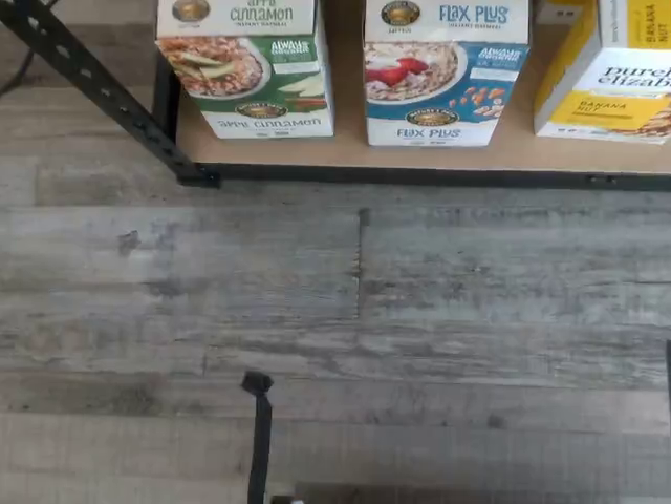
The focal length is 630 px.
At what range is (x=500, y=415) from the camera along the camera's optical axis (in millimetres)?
701

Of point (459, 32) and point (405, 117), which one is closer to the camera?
point (459, 32)

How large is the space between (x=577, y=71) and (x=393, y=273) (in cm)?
29.7

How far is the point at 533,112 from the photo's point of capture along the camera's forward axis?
26.33 inches

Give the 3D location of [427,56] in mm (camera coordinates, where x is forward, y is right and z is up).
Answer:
(493, 64, 161)

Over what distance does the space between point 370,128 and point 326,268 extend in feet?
0.608

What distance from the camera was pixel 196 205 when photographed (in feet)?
2.494

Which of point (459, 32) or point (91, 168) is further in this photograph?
point (91, 168)

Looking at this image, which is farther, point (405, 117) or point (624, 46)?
point (405, 117)

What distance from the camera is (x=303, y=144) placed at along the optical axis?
67.9 cm

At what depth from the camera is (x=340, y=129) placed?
2.229 feet

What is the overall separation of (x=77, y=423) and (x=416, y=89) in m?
0.535

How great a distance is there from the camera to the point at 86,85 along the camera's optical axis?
487 mm

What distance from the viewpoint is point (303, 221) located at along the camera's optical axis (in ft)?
2.453

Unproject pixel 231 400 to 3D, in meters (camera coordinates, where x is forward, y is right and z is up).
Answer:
(0.727, -0.130, -0.157)

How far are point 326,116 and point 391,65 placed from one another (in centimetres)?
12.9

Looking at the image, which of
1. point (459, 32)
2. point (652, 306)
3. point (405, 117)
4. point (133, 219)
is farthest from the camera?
point (133, 219)

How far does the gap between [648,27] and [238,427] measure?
56.0 centimetres

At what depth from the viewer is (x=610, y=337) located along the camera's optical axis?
70.3 centimetres

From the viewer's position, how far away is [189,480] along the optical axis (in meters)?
0.719

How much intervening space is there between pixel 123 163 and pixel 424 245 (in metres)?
0.378

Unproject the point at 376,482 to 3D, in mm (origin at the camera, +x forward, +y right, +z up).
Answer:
(702, 36, -242)

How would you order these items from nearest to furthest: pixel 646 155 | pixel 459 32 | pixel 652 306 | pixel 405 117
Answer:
pixel 459 32 → pixel 405 117 → pixel 646 155 → pixel 652 306
